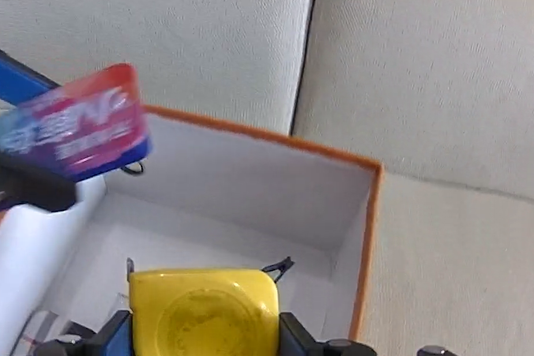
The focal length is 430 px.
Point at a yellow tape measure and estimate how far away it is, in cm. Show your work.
Position in the image: (206, 333)
Edge pixels: (132, 336), (278, 331)
Size in pixels = √((278 − 132)² + (336 − 331)²) = 146 px
Real size ≈ 4.3 cm
Distance from the camera = focal length × real size / size in pixels = 430 × 4.3 / 146 = 12.7 cm
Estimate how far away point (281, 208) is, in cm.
33.8
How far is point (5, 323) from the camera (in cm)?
27.5
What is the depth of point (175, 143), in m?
0.319
